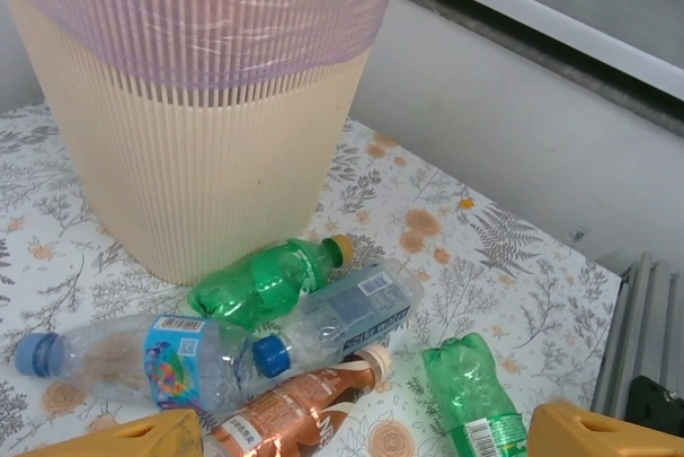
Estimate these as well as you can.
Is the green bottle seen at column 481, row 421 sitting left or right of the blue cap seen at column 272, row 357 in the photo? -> right
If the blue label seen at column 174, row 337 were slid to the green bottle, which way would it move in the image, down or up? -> down
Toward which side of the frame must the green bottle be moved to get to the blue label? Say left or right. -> left
